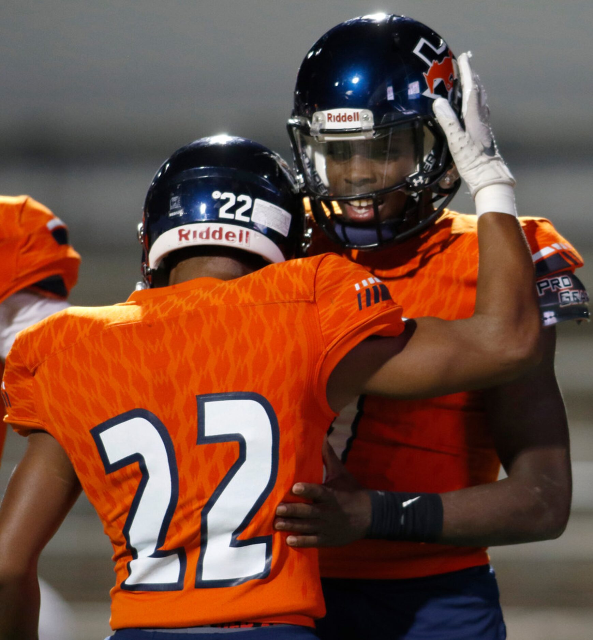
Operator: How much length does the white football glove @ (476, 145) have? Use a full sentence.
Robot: Physically, the white football glove @ (476, 145) is about 0.21 meters in length.
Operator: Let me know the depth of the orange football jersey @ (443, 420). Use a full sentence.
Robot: From the lens, the orange football jersey @ (443, 420) is about 1.80 meters away.
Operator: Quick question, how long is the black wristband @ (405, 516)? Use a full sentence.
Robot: A ruler laid along the black wristband @ (405, 516) would read about 0.09 meters.
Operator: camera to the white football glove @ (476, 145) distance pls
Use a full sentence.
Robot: The depth of the white football glove @ (476, 145) is 1.75 meters.
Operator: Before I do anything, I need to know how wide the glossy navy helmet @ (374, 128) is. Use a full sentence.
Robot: In reality, the glossy navy helmet @ (374, 128) is 0.22 meters wide.
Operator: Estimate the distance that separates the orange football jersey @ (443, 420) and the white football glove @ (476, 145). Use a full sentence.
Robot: The segment joining the orange football jersey @ (443, 420) and the white football glove @ (476, 145) has a length of 0.38 meters.
